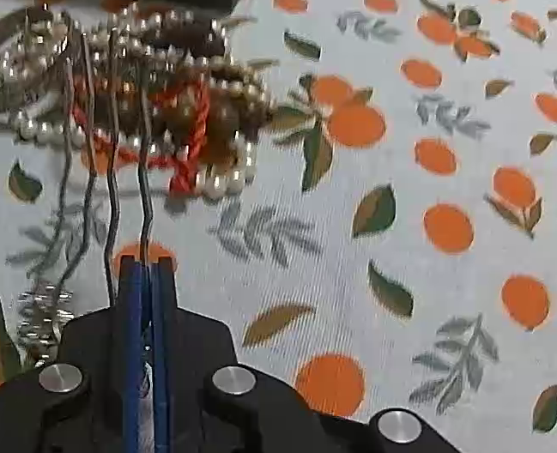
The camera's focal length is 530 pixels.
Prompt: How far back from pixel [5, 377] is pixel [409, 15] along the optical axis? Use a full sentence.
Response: The front-to-back separation from pixel [5, 377] back to pixel [409, 15] is 5.2 inches.

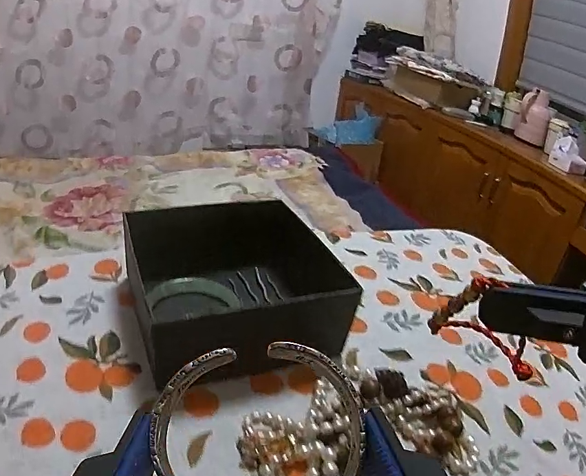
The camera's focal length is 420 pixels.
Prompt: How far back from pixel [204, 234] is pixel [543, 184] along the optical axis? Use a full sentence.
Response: The front-to-back separation from pixel [204, 234] back to pixel [543, 184] is 37.6 inches.

